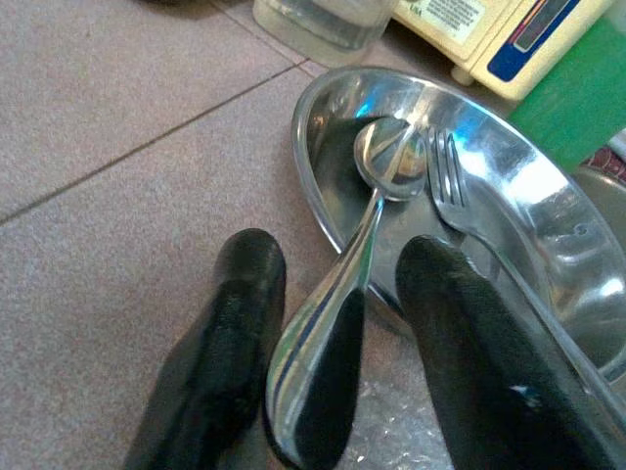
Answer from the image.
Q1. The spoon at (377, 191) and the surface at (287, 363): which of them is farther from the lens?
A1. spoon at (377, 191)

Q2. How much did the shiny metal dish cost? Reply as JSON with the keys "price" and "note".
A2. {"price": null, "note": "The photo doesn't show what the dish cost."}

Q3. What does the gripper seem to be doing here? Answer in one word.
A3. Grasping

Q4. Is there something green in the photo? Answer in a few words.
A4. Yes, at the right side.

